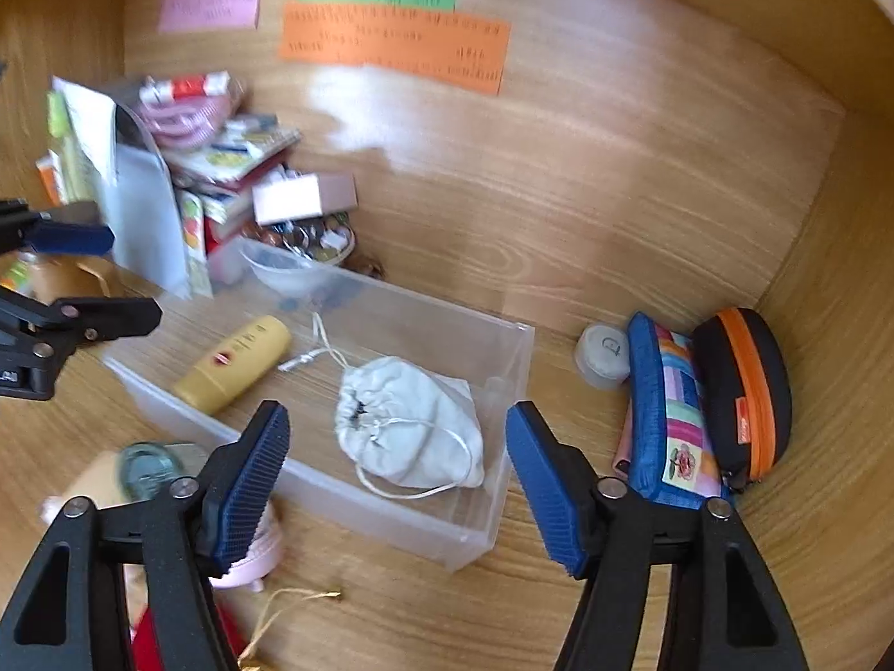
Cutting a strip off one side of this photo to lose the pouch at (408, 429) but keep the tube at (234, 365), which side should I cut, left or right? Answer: right
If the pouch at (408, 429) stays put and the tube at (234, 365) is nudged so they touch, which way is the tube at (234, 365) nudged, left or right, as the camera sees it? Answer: right
